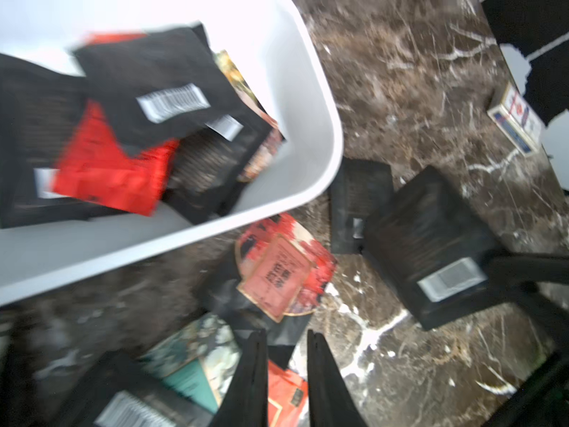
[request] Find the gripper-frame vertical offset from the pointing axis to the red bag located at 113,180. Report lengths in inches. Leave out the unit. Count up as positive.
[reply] 1.5
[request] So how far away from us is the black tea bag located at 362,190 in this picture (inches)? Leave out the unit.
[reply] 9.0
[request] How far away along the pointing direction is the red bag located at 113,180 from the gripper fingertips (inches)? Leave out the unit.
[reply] 2.7
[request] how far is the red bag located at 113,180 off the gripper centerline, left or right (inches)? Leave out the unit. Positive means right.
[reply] -4.2
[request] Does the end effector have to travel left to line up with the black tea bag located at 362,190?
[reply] no
